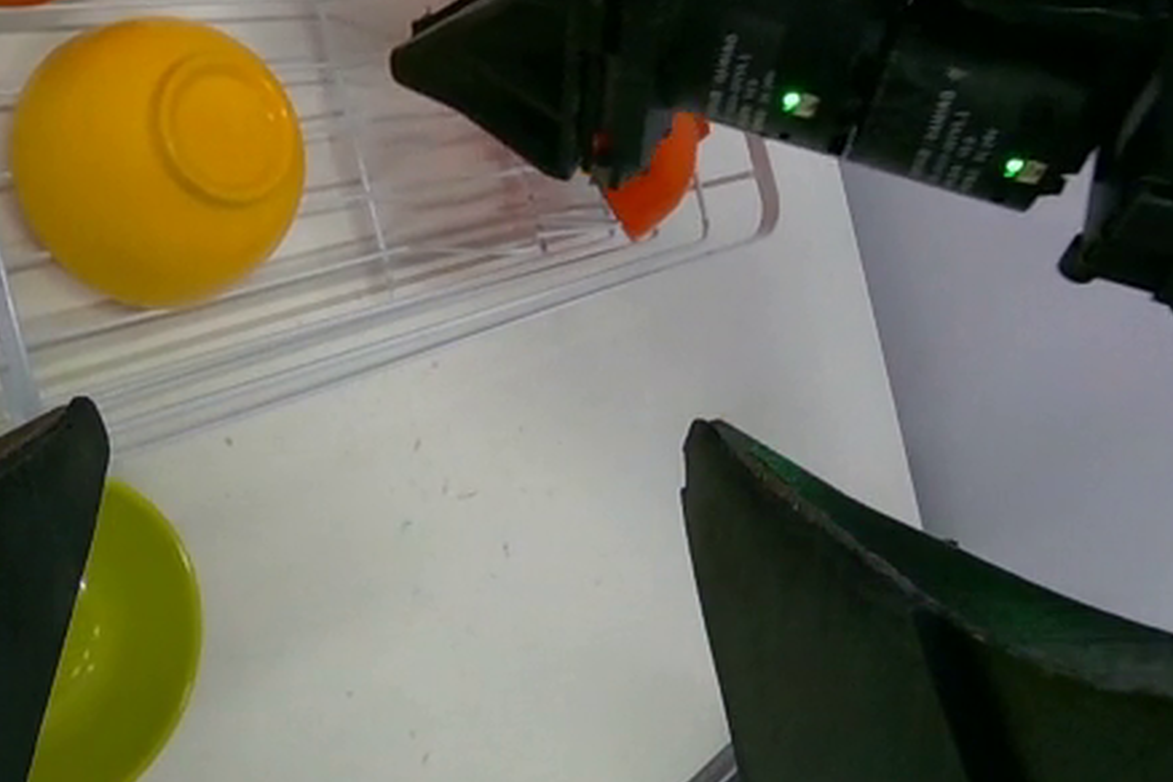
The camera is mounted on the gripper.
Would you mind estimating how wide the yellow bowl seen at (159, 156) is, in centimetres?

10.0 cm

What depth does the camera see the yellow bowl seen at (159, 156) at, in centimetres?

35.3 cm

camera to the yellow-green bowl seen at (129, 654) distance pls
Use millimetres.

375 mm

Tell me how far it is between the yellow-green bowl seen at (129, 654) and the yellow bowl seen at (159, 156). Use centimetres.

17.8 cm

